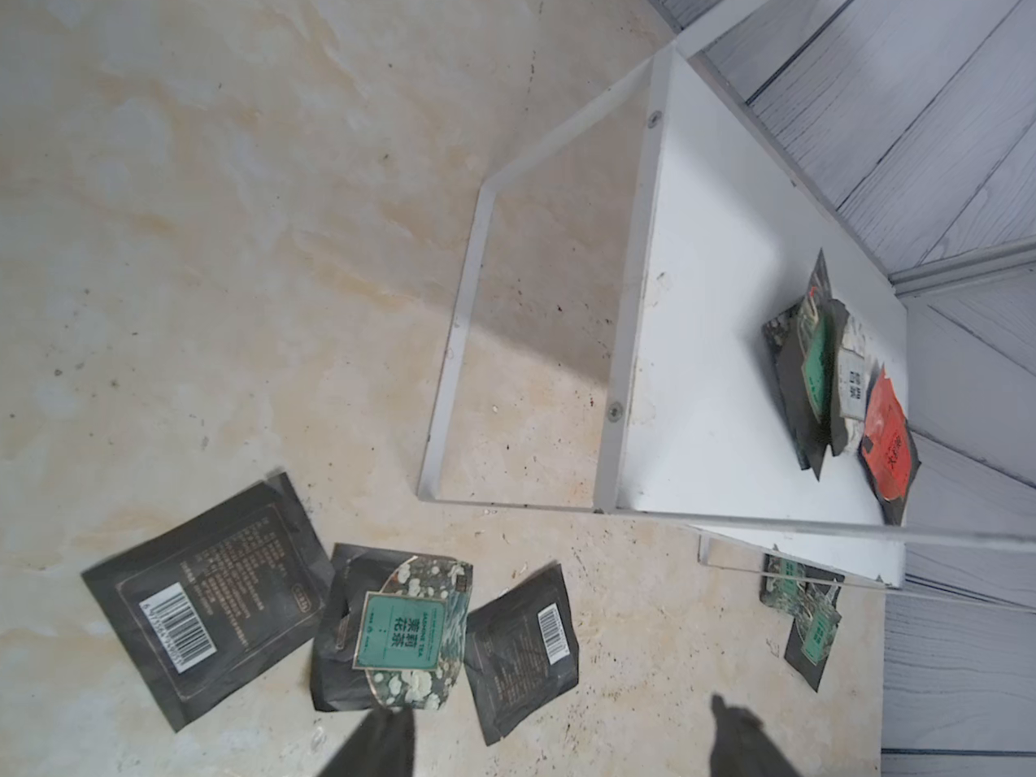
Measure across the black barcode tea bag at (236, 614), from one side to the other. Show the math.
True size: about 7.7 cm
Edge pixels: (183, 524), (267, 667)
Apparent size = sqrt((267 - 183)^2 + (667 - 524)^2) = 166 px
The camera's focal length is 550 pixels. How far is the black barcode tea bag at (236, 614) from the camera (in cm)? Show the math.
Distance = focal length * true size / apparent size = 550 * 7.7 / 166 = 25.5 cm
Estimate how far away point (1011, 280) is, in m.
0.778
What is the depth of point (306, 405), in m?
0.292
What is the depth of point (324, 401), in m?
0.298
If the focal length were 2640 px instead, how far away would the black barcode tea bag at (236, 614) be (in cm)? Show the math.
Distance = focal length * true size / apparent size = 2640 * 7.7 / 166 = 122.5 cm
